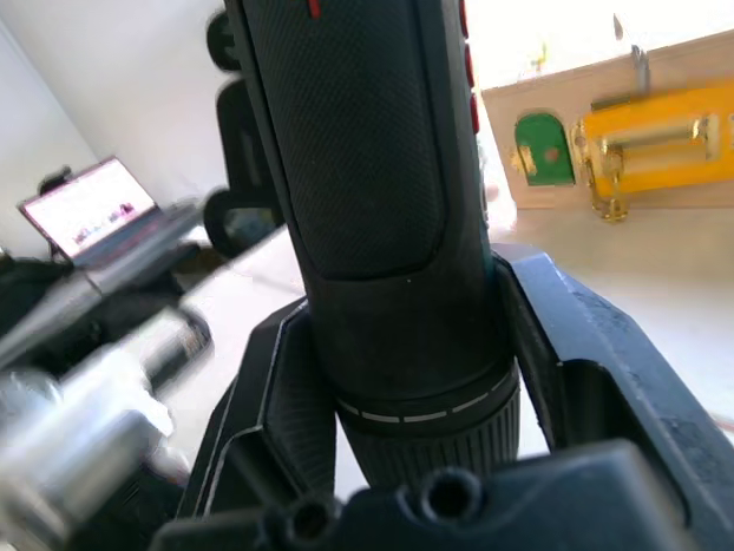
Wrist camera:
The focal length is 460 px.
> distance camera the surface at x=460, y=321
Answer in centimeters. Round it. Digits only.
7
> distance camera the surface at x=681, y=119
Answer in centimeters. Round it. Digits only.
34
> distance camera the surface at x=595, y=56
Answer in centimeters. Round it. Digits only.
37
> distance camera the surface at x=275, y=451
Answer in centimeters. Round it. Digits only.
6
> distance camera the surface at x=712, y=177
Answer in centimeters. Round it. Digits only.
35
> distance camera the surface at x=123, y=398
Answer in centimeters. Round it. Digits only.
14
